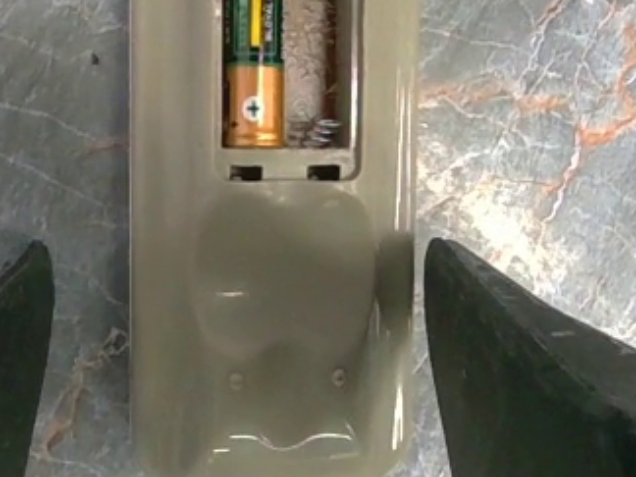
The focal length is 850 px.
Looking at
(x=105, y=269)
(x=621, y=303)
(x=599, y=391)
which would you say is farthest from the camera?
(x=621, y=303)

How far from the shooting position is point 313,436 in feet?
0.49

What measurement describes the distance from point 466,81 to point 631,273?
0.173ft

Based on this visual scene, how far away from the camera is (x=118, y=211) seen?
5.99 inches

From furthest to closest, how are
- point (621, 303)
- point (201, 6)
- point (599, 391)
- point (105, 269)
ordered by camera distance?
point (621, 303), point (105, 269), point (201, 6), point (599, 391)

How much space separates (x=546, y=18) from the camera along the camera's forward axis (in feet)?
0.55

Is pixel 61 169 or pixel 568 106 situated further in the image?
pixel 568 106

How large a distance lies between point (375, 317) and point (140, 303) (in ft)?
0.13

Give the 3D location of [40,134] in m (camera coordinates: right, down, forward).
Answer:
(-0.050, -0.018, 0.147)

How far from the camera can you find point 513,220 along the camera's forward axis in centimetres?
17.1

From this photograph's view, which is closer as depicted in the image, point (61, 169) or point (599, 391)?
point (599, 391)

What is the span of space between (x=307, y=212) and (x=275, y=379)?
1.13 inches

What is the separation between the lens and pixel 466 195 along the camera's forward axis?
0.550 ft

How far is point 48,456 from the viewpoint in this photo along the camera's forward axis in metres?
0.16

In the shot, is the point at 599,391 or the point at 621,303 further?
the point at 621,303

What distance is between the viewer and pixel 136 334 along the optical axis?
5.58 inches

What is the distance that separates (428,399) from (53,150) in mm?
87

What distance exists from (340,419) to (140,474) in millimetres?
41

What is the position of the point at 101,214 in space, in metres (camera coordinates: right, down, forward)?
(-0.039, -0.004, 0.152)

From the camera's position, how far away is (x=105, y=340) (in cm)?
15.5

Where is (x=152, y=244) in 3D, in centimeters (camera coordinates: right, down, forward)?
(-2.7, 0.1, 13.7)

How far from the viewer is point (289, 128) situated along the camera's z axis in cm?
14.4

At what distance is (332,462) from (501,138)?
0.226ft
